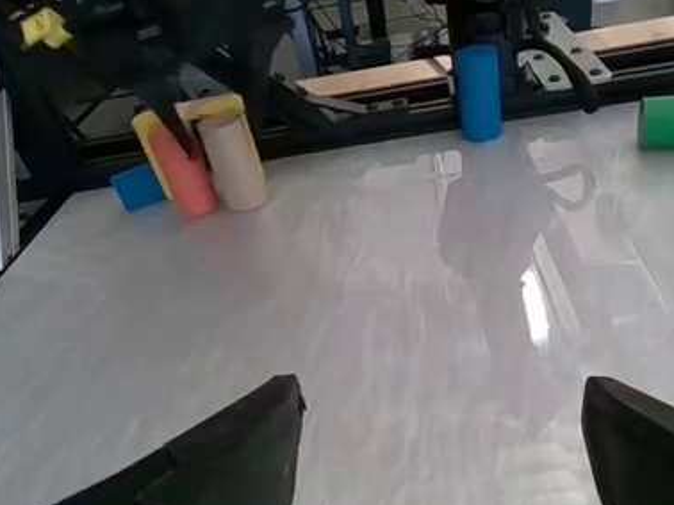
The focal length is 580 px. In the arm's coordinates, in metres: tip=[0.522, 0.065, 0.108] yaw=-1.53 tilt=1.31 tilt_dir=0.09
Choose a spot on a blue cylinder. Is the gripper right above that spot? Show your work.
Blue cylinder: at (478, 93)
Going straight down, the gripper lands: below the image
Offset right in the image ≈ 0.043 m
Offset up in the image ≈ 0.339 m
Image right, in the arm's axes = (cos(yaw), sin(yaw)) = (cos(-1.53), sin(-1.53)) = (0.041, -0.999)
Image up, in the arm's axes = (-sin(yaw), cos(yaw)) = (0.999, 0.041)
Move = offset right × image right + offset up × image up = 0.043 × (0.041, -0.999) + 0.339 × (0.999, 0.041) = (0.340, -0.029) m
Target = tip + move = (0.522, 0.065) + (0.340, -0.029) = (0.862, 0.036) m
Distance to move = √(0.340² + (-0.029)²) = 0.341 m
Lined up (within 0.02 m)? 0.341 ≥ 0.02, so no
